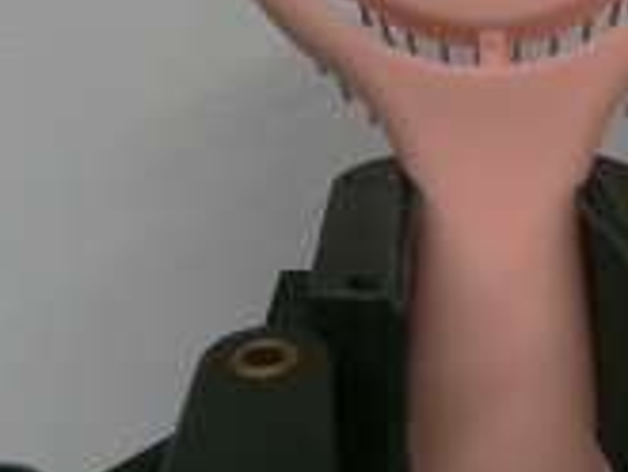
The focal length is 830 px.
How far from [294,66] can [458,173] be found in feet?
0.428

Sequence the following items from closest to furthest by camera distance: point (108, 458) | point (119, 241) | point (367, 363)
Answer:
point (367, 363)
point (108, 458)
point (119, 241)

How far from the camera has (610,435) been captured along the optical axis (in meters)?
0.078

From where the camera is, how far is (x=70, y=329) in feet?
0.617

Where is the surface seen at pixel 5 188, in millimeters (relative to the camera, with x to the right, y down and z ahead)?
(-74, -12, 208)

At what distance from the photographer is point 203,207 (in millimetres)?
195

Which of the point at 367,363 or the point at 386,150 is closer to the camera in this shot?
the point at 367,363

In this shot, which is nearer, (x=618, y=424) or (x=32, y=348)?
(x=618, y=424)

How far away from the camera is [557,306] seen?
3.24 inches

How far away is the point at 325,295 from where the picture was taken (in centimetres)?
7.0

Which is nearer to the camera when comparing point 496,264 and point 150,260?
point 496,264

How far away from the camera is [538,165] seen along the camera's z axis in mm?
84

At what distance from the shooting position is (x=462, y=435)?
0.268ft

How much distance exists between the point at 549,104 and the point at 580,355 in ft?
0.085

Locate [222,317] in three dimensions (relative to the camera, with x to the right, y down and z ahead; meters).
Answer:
(-0.019, 0.017, 0.182)

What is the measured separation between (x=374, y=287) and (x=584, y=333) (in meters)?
0.026

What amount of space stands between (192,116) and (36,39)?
55mm

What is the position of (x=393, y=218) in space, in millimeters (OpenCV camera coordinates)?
(8, -2, 81)

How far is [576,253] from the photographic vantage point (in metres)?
0.084

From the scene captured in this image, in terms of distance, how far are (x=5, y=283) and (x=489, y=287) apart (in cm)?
14.3

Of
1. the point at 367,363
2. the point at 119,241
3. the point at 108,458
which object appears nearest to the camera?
the point at 367,363

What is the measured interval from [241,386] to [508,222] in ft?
0.109

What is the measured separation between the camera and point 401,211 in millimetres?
83
